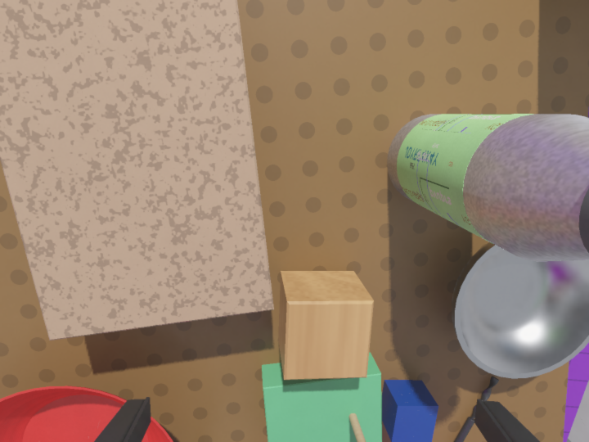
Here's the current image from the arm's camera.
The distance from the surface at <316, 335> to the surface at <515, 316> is 5.1in.
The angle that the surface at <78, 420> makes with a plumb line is 90 degrees.
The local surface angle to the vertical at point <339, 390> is 90 degrees.
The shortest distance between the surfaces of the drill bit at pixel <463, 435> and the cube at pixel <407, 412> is 1.3in.
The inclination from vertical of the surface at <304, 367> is 90 degrees.
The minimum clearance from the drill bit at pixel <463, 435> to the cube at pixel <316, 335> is 3.7in.
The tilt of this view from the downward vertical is 15 degrees.
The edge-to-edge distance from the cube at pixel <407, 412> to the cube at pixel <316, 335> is 1.5in.
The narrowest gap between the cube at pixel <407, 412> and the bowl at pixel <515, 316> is 1.2in.
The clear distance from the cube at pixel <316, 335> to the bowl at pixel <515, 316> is 1.8in.
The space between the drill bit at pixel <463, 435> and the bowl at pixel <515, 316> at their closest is 1.0in.
